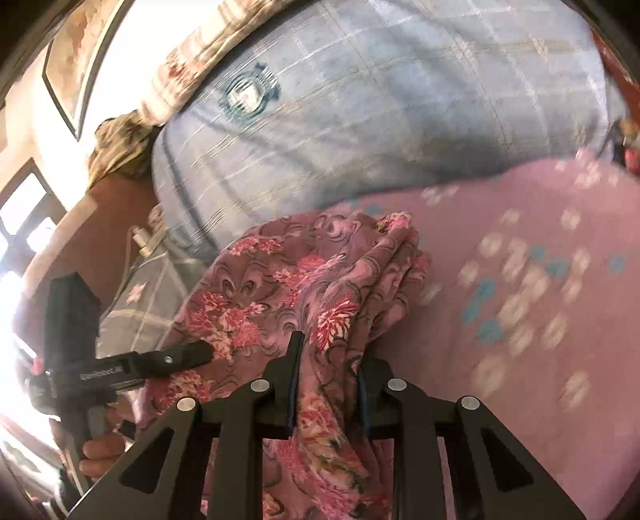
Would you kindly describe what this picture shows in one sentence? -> A black two-fingered gripper is at a bunched-up pink floral cloth, with a blue plaid cloth and another pink patterned fabric behind it and a hand near a second black device on the left.
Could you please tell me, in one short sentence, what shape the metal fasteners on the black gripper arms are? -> The metal fasteners are round.
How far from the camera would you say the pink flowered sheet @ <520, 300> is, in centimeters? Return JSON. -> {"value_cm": 14.5}
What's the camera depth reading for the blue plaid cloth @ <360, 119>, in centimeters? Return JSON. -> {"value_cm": 33.5}
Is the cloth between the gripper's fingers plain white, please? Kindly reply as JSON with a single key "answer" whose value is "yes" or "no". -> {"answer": "no"}
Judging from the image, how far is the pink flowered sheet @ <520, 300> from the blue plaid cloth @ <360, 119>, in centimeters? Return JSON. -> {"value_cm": 34.0}
